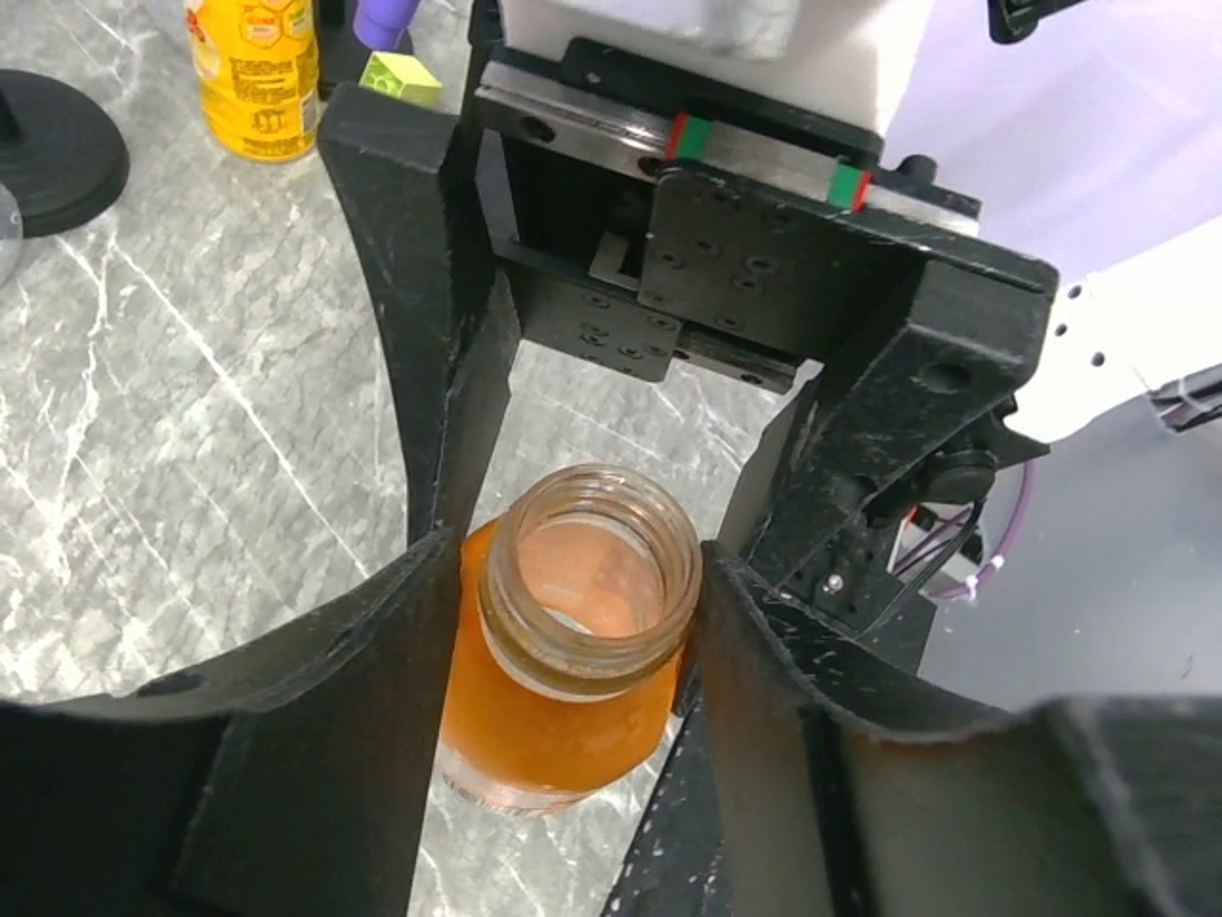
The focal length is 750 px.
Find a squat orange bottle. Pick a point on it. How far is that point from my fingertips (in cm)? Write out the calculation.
Where the fingertips would meet: at (578, 552), depth ~ 14.9 cm
Squat orange bottle: at (252, 46), depth ~ 39.5 cm
Ahead = object depth - fingertip depth = 39.5 - 14.9 = 24.6 cm
Right of the fingertips ~ -18.4 cm
Down from the fingertips ~ -24.0 cm
Distance = sqrt(ahead**2 + right**2 + down**2) = sqrt(24.6**2 + (-18.4)**2 + (-24.0)**2) = 39.0 cm
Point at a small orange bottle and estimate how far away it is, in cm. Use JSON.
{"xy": [583, 577], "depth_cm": 14.0}
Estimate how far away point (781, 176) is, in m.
0.11
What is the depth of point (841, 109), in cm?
10.6
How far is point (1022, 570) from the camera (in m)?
0.52
